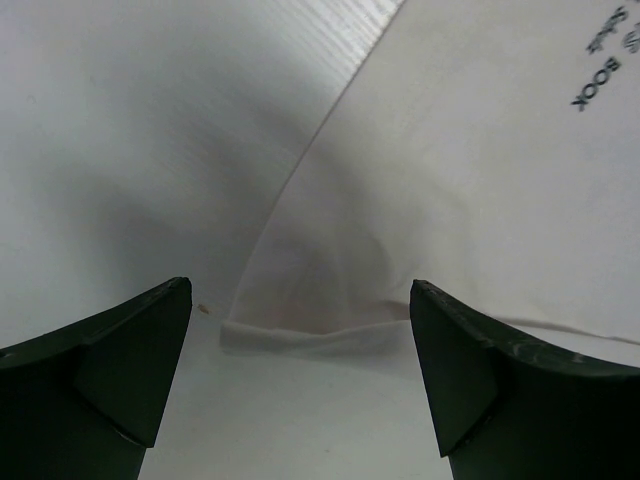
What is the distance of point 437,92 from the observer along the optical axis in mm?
149

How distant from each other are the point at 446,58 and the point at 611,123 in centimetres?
7.2

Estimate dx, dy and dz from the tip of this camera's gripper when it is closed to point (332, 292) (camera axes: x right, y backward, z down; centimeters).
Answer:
(1.5, -3.4, 0.6)

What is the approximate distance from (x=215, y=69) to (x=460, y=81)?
0.304ft

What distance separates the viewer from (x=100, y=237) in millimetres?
173

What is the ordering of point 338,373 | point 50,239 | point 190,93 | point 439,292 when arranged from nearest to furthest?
point 439,292 < point 190,93 < point 50,239 < point 338,373

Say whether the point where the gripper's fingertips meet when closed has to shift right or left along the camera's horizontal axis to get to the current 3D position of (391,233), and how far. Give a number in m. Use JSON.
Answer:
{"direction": "right", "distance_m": 0.040}

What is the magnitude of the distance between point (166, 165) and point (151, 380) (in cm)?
8.6

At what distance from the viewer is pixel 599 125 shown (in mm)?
154

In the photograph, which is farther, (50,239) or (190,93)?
(50,239)

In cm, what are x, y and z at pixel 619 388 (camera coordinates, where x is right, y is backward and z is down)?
(3.7, -4.6, 1.7)

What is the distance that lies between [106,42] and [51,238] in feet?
0.287

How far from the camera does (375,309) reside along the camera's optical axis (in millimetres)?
186

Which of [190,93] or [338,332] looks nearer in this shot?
[190,93]

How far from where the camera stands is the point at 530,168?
0.160 meters

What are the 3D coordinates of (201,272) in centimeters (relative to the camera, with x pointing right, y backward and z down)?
(-5.1, -17.9, 1.3)

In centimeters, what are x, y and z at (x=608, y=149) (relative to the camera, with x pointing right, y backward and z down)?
(12.0, -15.7, -3.8)

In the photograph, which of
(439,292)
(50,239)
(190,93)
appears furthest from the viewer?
(50,239)

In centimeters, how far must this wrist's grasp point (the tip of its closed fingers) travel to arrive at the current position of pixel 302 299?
3.6

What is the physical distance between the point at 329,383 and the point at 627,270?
0.150 meters

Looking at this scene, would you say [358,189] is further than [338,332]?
No

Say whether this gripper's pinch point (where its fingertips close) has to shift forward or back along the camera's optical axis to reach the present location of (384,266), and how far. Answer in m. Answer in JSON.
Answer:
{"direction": "forward", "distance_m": 0.028}

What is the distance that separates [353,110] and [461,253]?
0.259 feet

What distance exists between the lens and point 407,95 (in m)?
0.150

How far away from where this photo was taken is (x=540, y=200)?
6.52 inches

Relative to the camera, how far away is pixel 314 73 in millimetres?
147

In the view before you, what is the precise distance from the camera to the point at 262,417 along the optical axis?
213 mm
